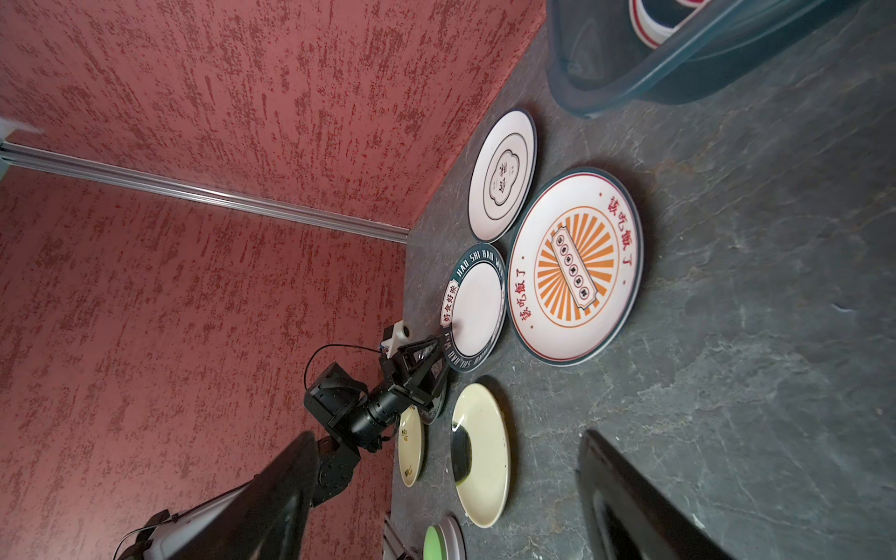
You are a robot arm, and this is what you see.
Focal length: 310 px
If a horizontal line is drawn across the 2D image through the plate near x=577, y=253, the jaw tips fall below it.
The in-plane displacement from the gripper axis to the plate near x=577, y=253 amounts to 13.7 cm to the right and 3.7 cm down.
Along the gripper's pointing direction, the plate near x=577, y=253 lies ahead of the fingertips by 22.3 cm.
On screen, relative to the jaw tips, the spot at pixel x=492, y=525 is lower.
